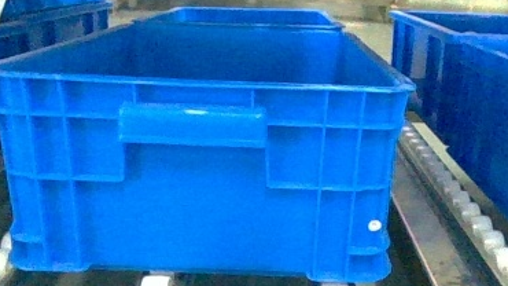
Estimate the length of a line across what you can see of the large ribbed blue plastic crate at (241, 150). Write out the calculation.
Real span ≈ 29.3 cm
Edges: (2, 142), (393, 156)
Span in pixels = √((393 − 2)² + (156 − 142)²) = 391 px
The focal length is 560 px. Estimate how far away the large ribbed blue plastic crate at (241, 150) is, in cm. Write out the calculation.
Distance from the camera = focal length × real span / span in pixels = 560 × 29.3 / 391 = 42.0 cm
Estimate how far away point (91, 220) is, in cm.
43.8
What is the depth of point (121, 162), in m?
0.41
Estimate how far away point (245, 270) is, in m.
0.46
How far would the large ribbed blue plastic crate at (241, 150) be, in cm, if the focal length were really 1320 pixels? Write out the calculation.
Distance from the camera = focal length × real span / span in pixels = 1320 × 29.3 / 391 = 98.9 cm
